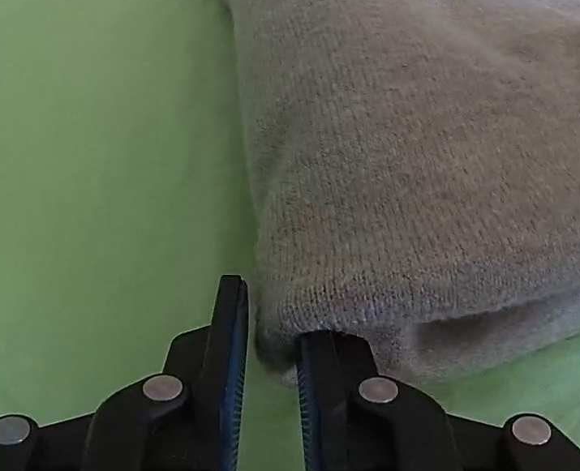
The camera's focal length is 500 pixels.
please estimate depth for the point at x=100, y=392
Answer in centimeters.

Roughly 15 centimeters.

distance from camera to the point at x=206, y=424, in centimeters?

Roughly 8 centimeters.

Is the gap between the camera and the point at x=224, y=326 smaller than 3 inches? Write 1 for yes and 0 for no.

0

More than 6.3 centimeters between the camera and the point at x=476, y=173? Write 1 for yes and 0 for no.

1

